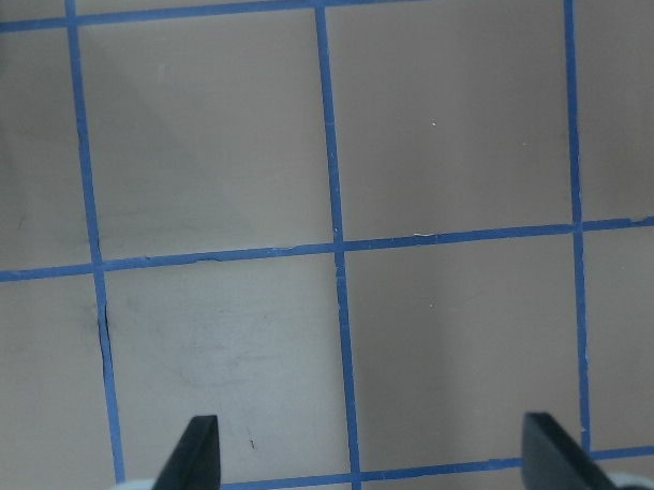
**Question:** Judging from the image, how far is the spot at pixel column 167, row 316 from the spot at pixel column 134, row 457 (millimetres)? Answer in JSON.
**Answer:** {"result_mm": 150}

**Question:** How far does the camera sit from the spot at pixel column 420, row 257 (millimetres)? Answer in JSON.
**Answer:** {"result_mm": 498}

**Question:** Measure the spot at pixel column 492, row 77 to the spot at pixel column 312, row 239, straight line. Answer in millimetres. Answer in JSON.
**Answer:** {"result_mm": 239}

**Question:** Camera distance of the spot at pixel column 134, row 457 (millimetres)? Answer in JSON.
**Answer:** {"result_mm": 508}

**Question:** What is the distance between the camera and the spot at pixel column 312, row 239 (millimetres)? Answer in JSON.
**Answer:** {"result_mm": 496}

**Question:** Work out how far the spot at pixel column 167, row 316 is from the camera's viewpoint. Answer in millimetres. Answer in JSON.
**Answer:** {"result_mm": 499}

**Question:** Find the distance between the spot at pixel column 420, row 257 and the spot at pixel column 388, row 381. Answer in millimetres. Answer in JSON.
**Answer:** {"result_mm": 130}

